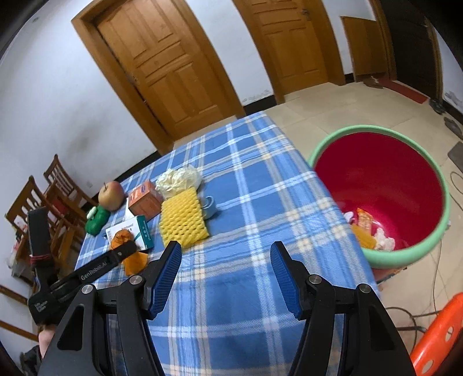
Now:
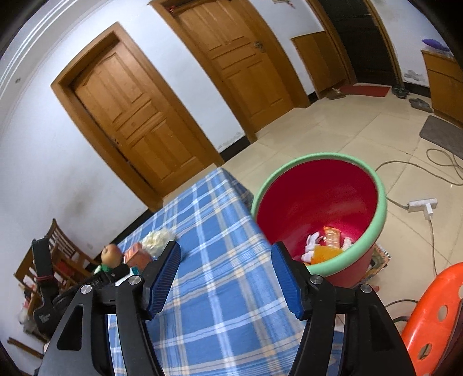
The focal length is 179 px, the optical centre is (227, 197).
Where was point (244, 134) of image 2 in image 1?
[272, 93]
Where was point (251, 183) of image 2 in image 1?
hidden
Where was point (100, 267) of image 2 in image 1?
[95, 208]
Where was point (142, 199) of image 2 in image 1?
[152, 140]
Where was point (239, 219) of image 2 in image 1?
[300, 172]
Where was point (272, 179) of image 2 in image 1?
[333, 138]
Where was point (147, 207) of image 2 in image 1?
[155, 149]
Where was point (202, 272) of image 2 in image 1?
[245, 235]
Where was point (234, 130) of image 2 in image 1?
[263, 87]
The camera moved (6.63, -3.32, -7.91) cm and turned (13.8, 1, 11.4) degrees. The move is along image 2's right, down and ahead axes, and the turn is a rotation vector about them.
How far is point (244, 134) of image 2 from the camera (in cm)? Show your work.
Same point in image 1: (272, 93)
Lens distortion: too large to triangulate
Depth ≈ 181.7 cm
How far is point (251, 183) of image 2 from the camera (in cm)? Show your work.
Same point in image 1: hidden, so can't triangulate
Depth ≈ 136.1 cm
